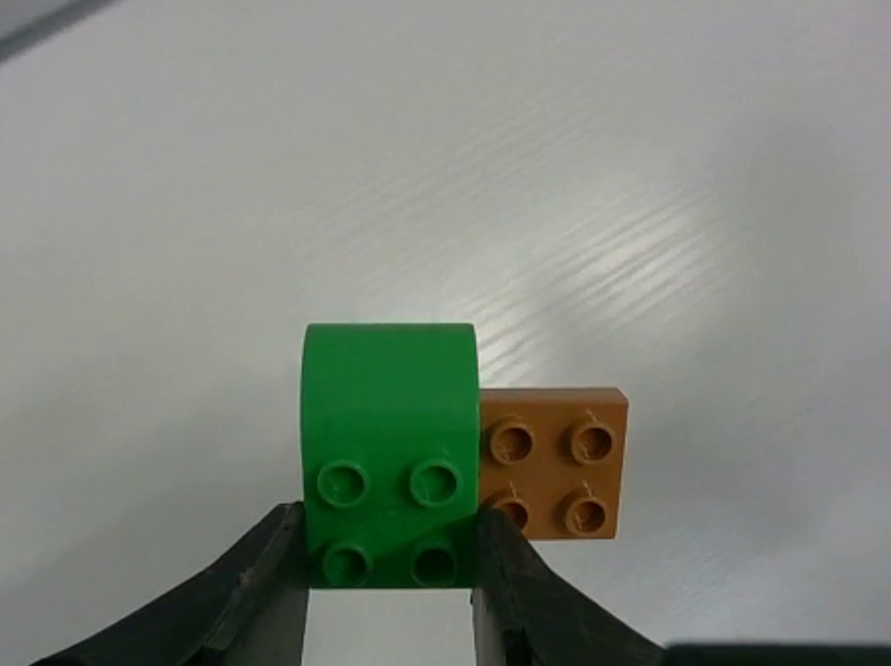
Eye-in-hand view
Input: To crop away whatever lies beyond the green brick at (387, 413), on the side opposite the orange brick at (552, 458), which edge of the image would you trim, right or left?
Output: left
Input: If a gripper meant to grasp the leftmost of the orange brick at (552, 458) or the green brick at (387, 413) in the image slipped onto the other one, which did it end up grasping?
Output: the orange brick
